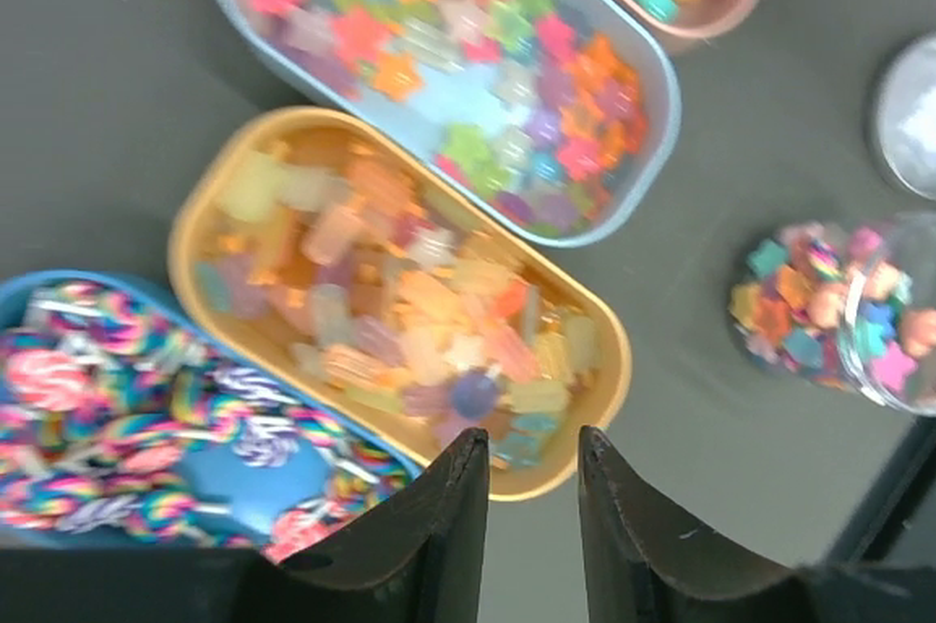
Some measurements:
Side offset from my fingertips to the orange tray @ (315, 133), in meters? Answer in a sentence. The arm's lateral step to align the jaws with the orange tray @ (315, 133) is 0.087m left.
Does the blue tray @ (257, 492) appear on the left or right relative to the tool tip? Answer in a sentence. In the photo, the blue tray @ (257, 492) is found to the left of the gripper.
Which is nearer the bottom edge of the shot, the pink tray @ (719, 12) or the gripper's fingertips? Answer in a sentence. The gripper's fingertips are nearer the bottom of the shot than the pink tray @ (719, 12).
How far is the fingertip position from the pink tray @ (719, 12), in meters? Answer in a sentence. Measured from the fingertips, the pink tray @ (719, 12) is 0.245m away.
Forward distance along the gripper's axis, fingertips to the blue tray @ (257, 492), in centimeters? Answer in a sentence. The fingertips would come level with the blue tray @ (257, 492) after a forward move of 5.9cm.
